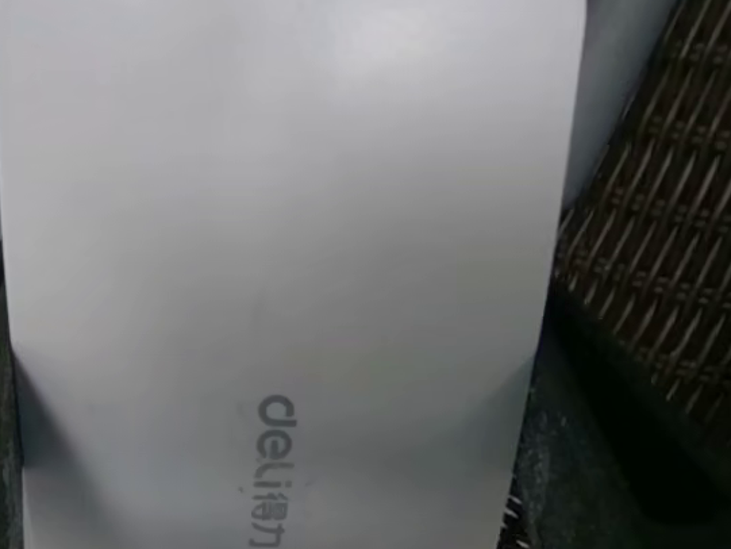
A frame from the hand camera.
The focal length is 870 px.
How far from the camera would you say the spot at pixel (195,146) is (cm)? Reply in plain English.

Maybe 9.6 cm.

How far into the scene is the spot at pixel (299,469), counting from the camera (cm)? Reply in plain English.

Roughly 11.4 cm.

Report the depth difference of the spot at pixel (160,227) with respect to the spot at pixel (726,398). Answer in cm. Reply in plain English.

I'd say -15.8 cm.

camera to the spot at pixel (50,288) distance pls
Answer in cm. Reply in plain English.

It's roughly 9.9 cm from the lens.

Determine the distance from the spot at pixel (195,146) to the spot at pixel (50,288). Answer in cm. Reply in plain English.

Looks like 2.5 cm.

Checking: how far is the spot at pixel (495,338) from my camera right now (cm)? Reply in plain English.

Estimated at 11.2 cm.

